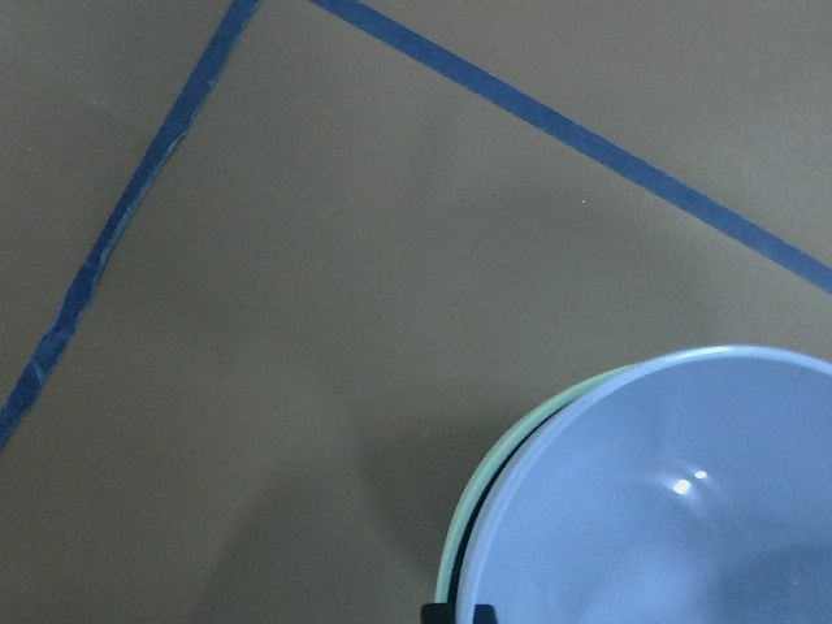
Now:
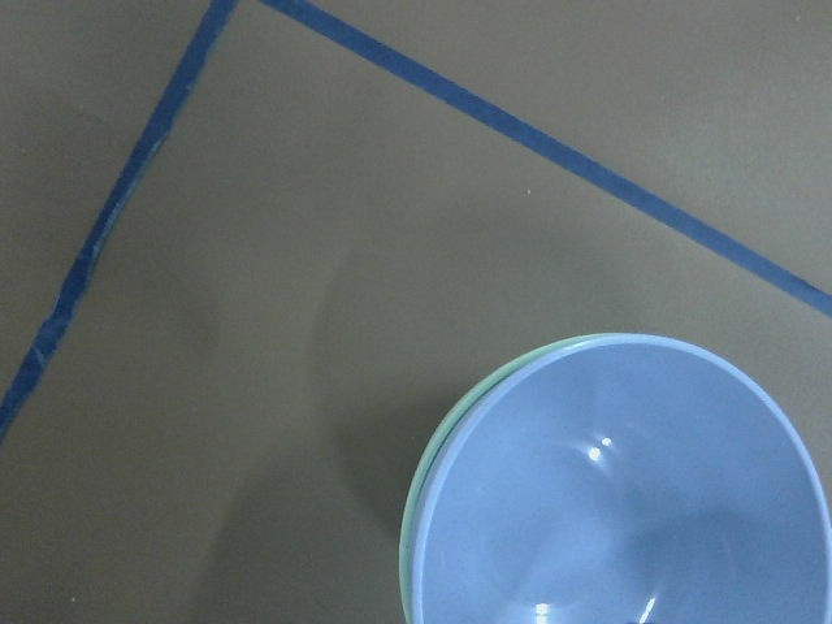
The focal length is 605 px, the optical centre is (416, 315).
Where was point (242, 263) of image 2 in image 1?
[262, 275]
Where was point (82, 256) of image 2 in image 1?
[89, 264]
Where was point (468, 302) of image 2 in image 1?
[512, 324]
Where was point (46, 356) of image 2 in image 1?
[45, 372]
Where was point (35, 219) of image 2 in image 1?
[41, 223]
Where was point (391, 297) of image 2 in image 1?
[426, 317]
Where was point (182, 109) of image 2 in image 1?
[202, 107]
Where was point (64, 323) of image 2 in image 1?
[66, 337]
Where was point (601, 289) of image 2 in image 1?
[664, 313]
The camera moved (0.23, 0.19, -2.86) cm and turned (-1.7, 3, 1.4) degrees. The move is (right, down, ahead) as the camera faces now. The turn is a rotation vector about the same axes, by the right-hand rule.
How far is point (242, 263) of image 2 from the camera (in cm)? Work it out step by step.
Same point in image 1: (262, 275)
Lens distortion: small
Corrected for the turn = (262, 275) rotated by (1.7, -3, -1.4) degrees = (226, 260)
Disparity in x = 226 - 242 = -16 px
Pixels from centre = 226 - 416 = -190 px
Depth = (focal length × move right - pixels from centre × move ahead) / disparity = (605 × 0.23 - (-190) × (-2.86)) / (-16) = (139.15 - 543.4) / (-16) = -404.25 / (-16) = 25.3 cm
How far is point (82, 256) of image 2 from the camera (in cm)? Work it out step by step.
Same point in image 1: (89, 264)
Lens distortion: small
Corrected for the turn = (89, 264) rotated by (1.7, -3, -1.4) degrees = (44, 253)
Disparity in x = 44 - 82 = -38 px
Pixels from centre = 44 - 416 = -372 px
Depth = (focal length × move right - pixels from centre × move ahead) / disparity = (605 × 0.23 - (-372) × (-2.86)) / (-38) = (139.15 - 1063.92) / (-38) = -924.77 / (-38) = 24.3 cm
